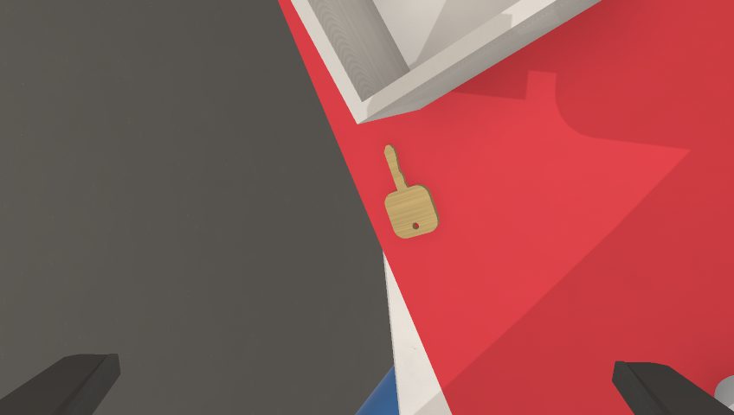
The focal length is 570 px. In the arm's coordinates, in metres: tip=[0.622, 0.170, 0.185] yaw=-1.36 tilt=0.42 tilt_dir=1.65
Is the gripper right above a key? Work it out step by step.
Key: at (408, 203)
Where the gripper would land: (544, 159)
Offset right in the picture ≈ -0.070 m
Offset up in the picture ≈ -0.031 m
Picture right, in the arm's axes = (cos(yaw), sin(yaw)) = (cos(-1.36), sin(-1.36)) = (0.209, -0.978)
Picture up, in the arm's axes = (-sin(yaw), cos(yaw)) = (0.978, 0.209)
Move = offset right × picture right + offset up × picture up = -0.070 × (0.209, -0.978) + (-0.031) × (0.978, 0.209) = (-0.045, 0.062) m
New position = tip + move = (0.622, 0.170) + (-0.045, 0.062) = (0.577, 0.232) m
Distance to move = √((-0.045)² + 0.062²) = 0.077 m
Lined up (within 0.02 m)? 0.077 ≥ 0.02, so no
